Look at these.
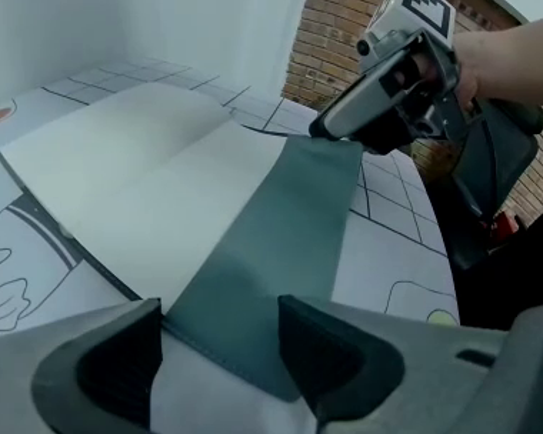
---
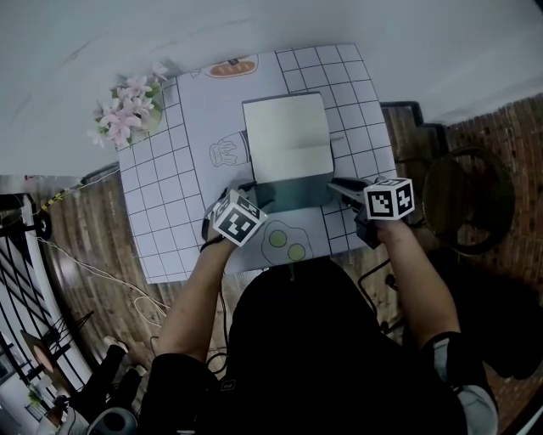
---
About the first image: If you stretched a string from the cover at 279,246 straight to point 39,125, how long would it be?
approximately 28.1 cm
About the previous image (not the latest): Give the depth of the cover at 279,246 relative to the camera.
approximately 13.2 cm
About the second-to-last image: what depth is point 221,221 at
approximately 14.7 cm
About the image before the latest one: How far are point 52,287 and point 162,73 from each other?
approximately 39.3 cm
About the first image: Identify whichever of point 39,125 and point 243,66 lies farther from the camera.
point 243,66
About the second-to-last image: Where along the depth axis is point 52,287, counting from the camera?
approximately 7.9 cm
